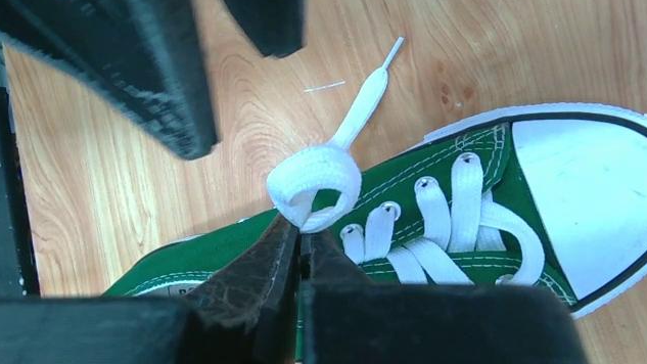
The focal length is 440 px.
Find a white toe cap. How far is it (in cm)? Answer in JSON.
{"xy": [597, 168], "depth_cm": 15.7}
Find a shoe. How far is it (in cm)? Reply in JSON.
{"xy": [537, 195], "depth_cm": 16.2}
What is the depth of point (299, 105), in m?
0.237
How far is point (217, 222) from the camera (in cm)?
24.5
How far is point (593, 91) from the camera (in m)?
0.198
